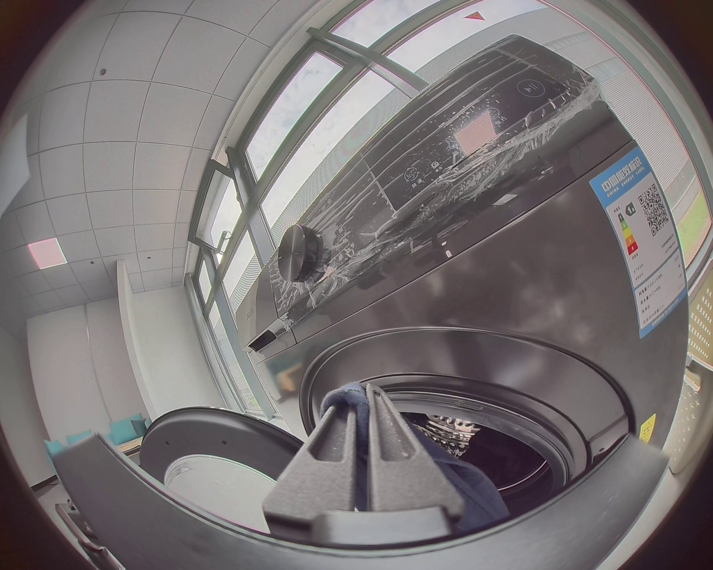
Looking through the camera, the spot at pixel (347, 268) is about 0.159 m away.
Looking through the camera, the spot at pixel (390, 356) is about 0.166 m away.
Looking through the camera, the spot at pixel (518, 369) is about 0.105 m away.
